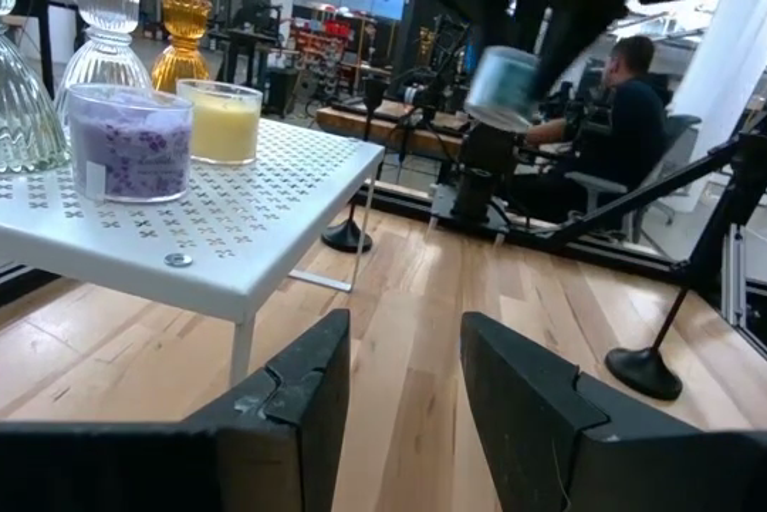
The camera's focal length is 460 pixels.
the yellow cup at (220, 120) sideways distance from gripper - left by 0.107m
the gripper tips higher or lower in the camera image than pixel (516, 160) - lower
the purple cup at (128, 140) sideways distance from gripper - left by 0.120m
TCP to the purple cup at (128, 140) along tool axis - 0.115m
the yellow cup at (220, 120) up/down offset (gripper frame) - up by 0.039m
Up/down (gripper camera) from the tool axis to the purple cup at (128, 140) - up
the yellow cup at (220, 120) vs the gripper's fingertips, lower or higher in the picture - higher
